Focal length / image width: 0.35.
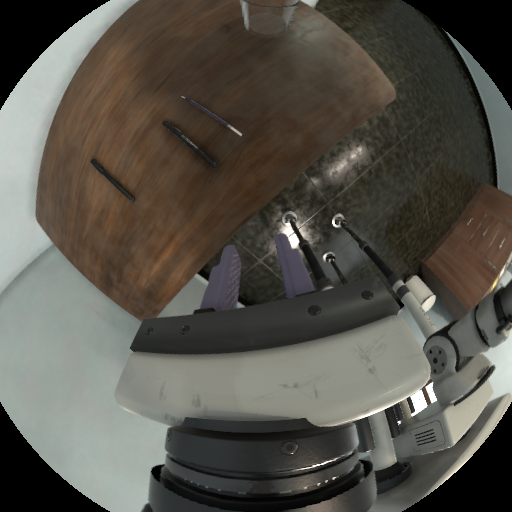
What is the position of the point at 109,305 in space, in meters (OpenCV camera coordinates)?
(-0.661, 0.223, 0.587)

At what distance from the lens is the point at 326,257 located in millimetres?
1187

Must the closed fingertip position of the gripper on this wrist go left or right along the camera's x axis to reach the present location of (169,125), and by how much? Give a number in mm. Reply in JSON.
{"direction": "left", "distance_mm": 139}

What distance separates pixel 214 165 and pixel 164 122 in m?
0.12

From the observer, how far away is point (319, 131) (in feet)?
0.73

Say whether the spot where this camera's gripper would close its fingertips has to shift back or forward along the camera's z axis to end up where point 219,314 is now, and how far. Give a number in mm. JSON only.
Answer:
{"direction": "back", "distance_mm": 86}

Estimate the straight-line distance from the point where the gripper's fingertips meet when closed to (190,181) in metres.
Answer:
0.20

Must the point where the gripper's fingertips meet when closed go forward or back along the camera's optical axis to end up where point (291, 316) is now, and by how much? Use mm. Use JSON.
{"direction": "back", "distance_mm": 95}

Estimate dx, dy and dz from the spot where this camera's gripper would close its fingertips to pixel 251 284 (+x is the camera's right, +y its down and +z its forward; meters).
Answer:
(-0.036, 0.225, 1.205)

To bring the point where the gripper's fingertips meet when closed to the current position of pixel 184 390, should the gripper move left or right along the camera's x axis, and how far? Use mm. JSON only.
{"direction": "left", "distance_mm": 23}

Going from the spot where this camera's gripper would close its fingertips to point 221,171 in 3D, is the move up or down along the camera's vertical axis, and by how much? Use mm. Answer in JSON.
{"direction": "up", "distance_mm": 131}

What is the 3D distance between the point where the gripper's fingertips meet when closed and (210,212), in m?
0.18

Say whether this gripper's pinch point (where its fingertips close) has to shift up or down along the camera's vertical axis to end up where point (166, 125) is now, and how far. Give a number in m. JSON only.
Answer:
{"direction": "up", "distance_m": 0.203}

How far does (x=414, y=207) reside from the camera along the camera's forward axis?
3.278 feet

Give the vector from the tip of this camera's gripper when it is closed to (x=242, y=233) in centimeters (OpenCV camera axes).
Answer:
(-8.8, -13.9, 98.2)

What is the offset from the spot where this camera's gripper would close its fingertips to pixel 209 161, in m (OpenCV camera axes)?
(-0.073, -0.141, 0.090)

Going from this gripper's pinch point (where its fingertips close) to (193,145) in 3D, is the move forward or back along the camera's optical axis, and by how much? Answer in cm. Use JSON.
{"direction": "forward", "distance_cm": 7.5}

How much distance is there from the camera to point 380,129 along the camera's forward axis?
0.74 metres
